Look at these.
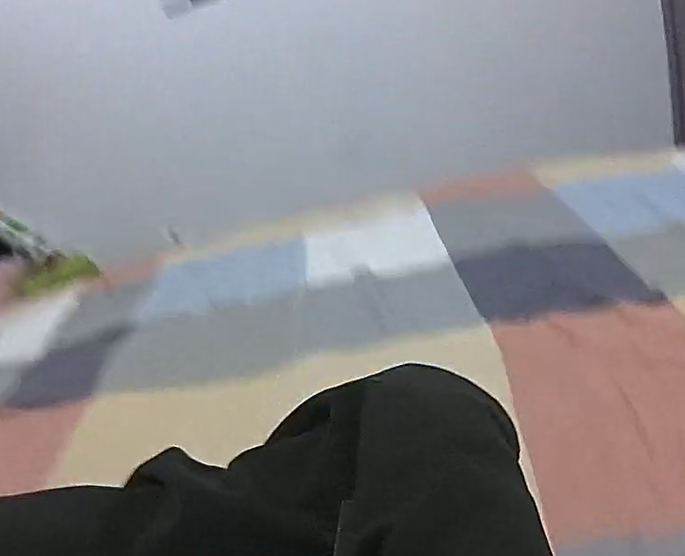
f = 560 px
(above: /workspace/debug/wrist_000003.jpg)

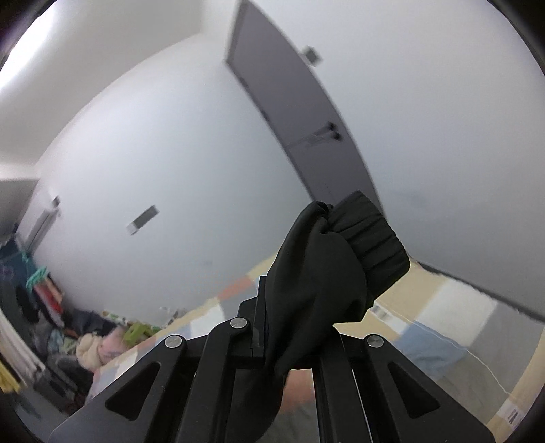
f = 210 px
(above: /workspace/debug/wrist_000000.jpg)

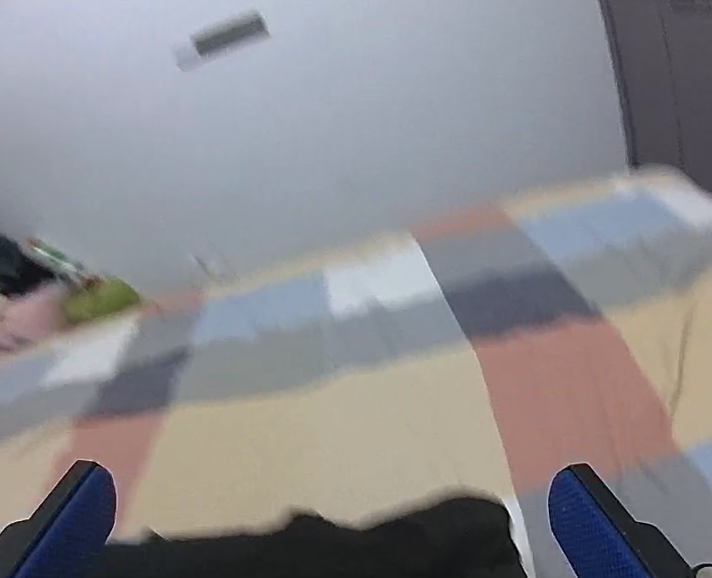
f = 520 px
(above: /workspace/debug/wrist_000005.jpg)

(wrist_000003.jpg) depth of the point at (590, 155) 177cm.
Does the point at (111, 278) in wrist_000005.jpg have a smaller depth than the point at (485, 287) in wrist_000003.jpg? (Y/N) N.
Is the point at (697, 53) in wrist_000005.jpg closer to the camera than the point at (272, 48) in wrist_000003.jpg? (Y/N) Y.
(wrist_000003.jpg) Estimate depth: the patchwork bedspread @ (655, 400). 36cm.
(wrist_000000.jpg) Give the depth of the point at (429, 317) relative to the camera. 31cm.
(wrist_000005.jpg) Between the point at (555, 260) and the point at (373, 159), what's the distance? 123cm.
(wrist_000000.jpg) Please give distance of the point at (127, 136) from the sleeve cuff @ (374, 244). 208cm.
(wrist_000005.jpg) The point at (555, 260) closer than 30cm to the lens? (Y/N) N.
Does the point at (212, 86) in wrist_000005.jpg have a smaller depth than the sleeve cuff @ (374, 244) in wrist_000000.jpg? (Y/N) N.
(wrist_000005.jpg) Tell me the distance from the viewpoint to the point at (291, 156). 188cm.
